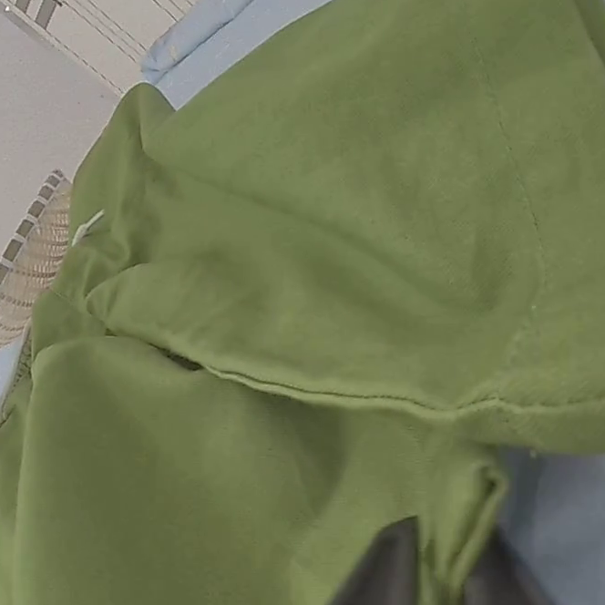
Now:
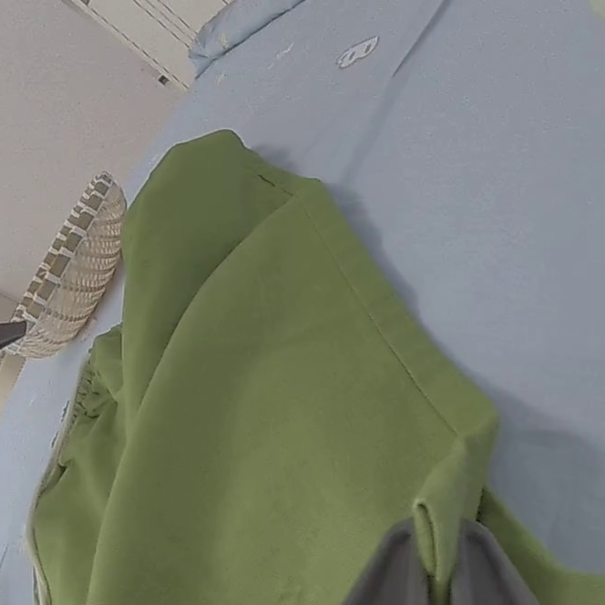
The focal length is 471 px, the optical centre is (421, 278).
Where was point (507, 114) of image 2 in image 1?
hidden
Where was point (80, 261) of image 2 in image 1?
[32, 246]
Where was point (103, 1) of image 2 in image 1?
[60, 24]
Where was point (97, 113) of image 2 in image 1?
[57, 137]
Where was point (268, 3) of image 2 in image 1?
[213, 14]
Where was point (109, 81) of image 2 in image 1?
[68, 105]
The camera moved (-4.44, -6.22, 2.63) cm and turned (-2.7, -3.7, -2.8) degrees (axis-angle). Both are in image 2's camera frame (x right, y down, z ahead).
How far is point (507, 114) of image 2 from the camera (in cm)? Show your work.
Match in image 1: hidden, so can't triangulate
Depth ≈ 21.3 cm
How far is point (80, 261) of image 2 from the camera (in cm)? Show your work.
Match in image 1: (32, 246)
Lens distortion: too large to triangulate
Depth ≈ 45.9 cm
